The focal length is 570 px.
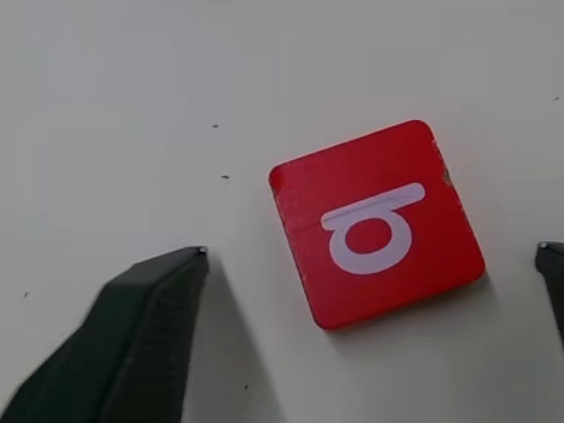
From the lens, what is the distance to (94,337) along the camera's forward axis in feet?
0.225

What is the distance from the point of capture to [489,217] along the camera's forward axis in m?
0.118

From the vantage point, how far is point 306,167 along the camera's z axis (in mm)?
108

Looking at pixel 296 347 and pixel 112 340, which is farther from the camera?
pixel 296 347

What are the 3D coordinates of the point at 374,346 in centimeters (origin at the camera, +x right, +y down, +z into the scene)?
(1.9, 2.7, 11.2)

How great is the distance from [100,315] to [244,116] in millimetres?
70

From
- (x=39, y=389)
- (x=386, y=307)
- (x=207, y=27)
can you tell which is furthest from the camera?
(x=207, y=27)

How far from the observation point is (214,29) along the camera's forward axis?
13.9 centimetres

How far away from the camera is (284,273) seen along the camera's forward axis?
11.8 cm

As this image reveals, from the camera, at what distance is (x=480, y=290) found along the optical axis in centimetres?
11.2

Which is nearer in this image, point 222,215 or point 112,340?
point 112,340

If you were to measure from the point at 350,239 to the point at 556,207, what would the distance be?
0.048 m

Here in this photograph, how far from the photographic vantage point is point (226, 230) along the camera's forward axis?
123 millimetres

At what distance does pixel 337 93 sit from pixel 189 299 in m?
0.063

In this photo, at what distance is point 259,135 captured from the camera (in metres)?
0.130

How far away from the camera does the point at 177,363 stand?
84mm

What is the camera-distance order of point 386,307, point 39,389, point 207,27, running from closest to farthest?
point 39,389 → point 386,307 → point 207,27

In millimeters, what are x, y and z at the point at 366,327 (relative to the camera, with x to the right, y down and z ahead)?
(17, 23, 112)

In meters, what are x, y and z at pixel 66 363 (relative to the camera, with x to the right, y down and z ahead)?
(-0.024, 0.017, 0.065)

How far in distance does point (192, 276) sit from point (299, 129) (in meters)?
0.049

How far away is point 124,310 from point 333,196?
4.7cm

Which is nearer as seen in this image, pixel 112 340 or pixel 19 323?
pixel 112 340
